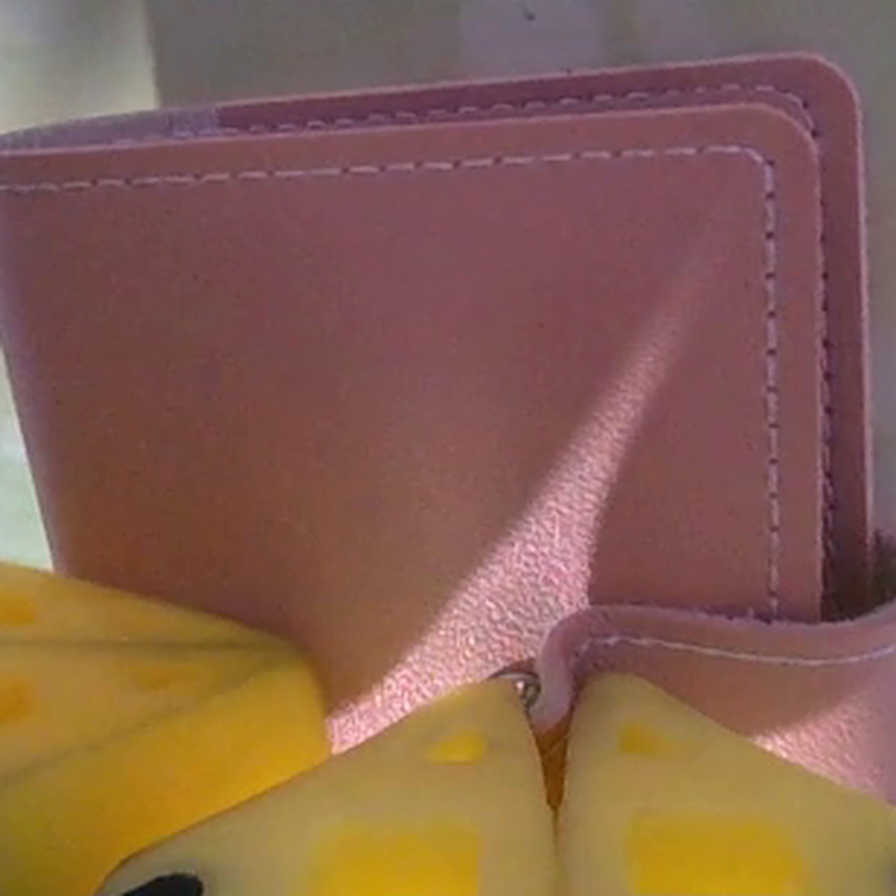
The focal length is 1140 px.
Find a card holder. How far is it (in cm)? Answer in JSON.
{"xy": [455, 385], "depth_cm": 9.0}
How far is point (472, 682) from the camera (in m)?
0.098
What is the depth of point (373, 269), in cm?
8.8
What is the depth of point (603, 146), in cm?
8.2
